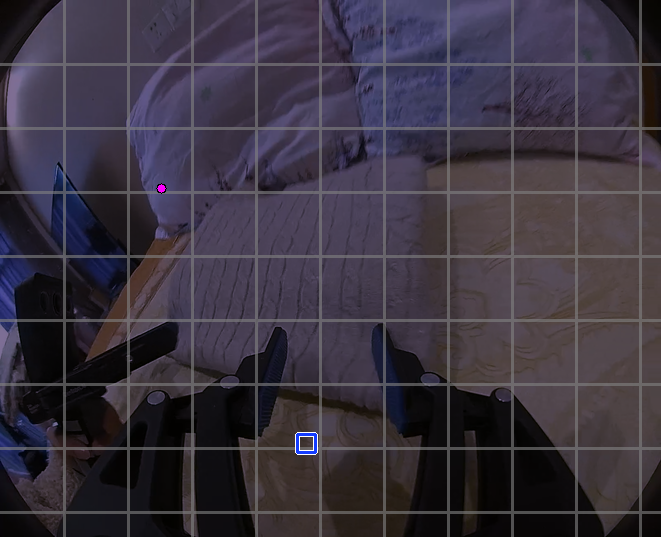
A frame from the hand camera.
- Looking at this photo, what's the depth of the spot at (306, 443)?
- It's about 11.7 centimeters away.
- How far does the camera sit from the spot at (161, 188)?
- Roughly 36.8 centimeters from the viewpoint.
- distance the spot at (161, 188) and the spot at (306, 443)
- Around 45.1 centimeters.
